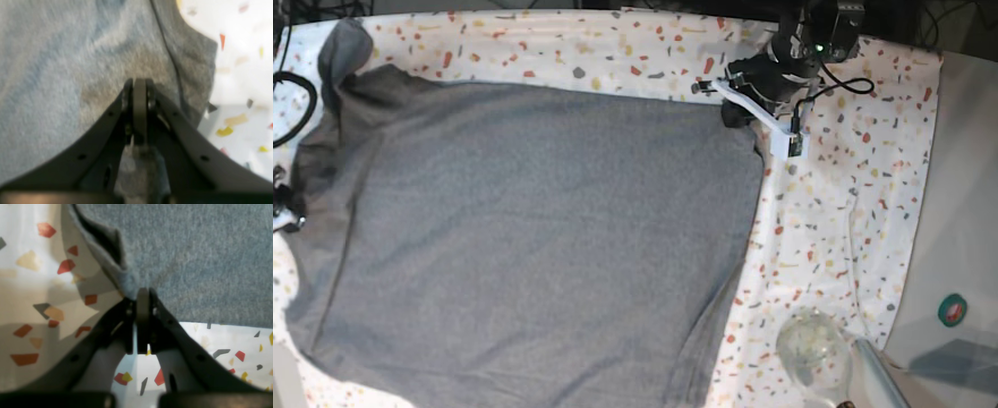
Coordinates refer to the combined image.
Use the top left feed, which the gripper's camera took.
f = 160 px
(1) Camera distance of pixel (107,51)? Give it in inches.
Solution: Depth: 5.0 in.
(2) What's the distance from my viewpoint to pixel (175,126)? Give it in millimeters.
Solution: Pixel (175,126) sits about 74 mm away.
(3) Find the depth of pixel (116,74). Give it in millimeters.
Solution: Estimated at 128 mm.
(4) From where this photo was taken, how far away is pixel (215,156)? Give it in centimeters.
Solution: Its depth is about 5.8 cm.
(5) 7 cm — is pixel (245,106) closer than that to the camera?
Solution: no
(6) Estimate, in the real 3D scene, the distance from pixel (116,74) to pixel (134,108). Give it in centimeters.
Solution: Somewhere around 4.6 cm.
